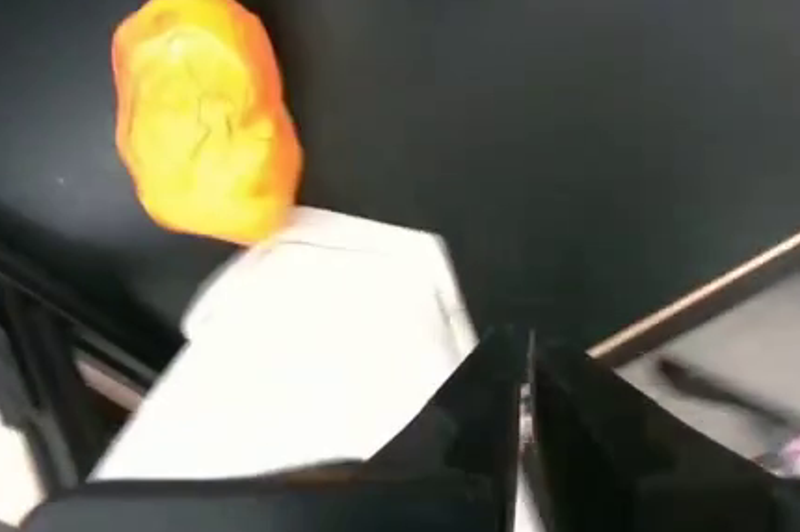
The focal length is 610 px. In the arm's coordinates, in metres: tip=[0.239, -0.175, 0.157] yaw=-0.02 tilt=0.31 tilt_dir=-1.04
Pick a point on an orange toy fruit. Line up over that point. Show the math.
Orange toy fruit: at (207, 131)
Spot straight below the gripper: (430, 70)
Gap right in the image ≈ -0.074 m
Gap up in the image ≈ 0.003 m
Image right, in the arm's axes = (cos(yaw), sin(yaw)) = (cos(-0.02), sin(-0.02)) = (1.000, -0.020)
Image up, in the arm's axes = (-sin(yaw), cos(yaw)) = (0.020, 1.000)
Move = gap right × image right + gap up × image up = -0.074 × (1.000, -0.020) + 0.003 × (0.020, 1.000) = (-0.074, 0.004) m
Goal = tip + move = (0.239, -0.175) + (-0.074, 0.004) = (0.165, -0.171) m
Length of the move = √((-0.074)² + 0.004²) = 0.074 m
Already lined up (within 0.02 m)? 0.074 ≥ 0.02, so no
